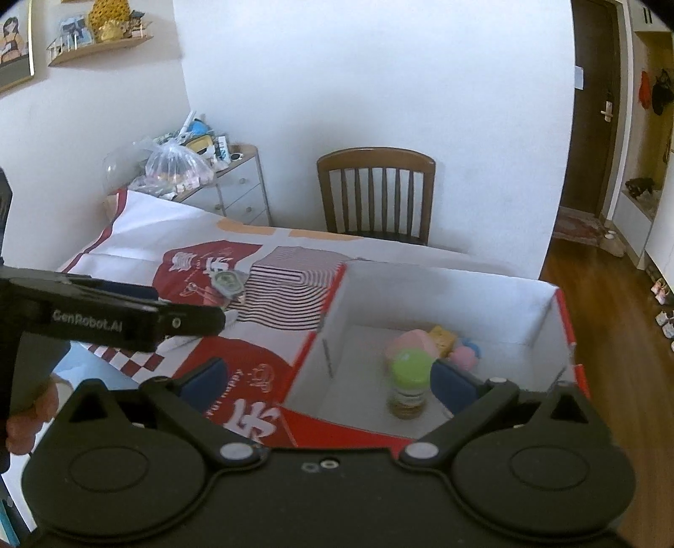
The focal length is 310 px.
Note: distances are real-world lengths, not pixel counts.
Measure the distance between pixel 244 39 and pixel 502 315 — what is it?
4.420 feet

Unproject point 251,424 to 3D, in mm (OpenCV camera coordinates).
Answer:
(-92, 160, 337)

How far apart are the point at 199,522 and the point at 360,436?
0.201m

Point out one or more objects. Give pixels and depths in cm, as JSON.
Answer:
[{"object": "box", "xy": [442, 287], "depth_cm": 36.9}, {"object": "green-capped jar", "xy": [408, 384], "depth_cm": 28.0}]

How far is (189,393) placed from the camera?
0.299 ft

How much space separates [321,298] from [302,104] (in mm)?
958

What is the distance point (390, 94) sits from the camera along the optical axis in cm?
96.0

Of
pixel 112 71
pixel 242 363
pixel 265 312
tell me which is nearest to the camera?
pixel 242 363

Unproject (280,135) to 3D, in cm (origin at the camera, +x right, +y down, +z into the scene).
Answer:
(-20.8, -64.5, 120.7)

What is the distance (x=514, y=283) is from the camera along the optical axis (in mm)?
331

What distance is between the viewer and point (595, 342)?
117.6 cm

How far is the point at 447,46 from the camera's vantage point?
774mm

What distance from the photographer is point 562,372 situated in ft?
0.835

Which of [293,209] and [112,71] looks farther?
[293,209]

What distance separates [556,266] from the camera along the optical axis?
5.485 feet

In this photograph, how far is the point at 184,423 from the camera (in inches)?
2.50

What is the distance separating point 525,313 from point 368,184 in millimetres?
966

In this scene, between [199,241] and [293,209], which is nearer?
[199,241]
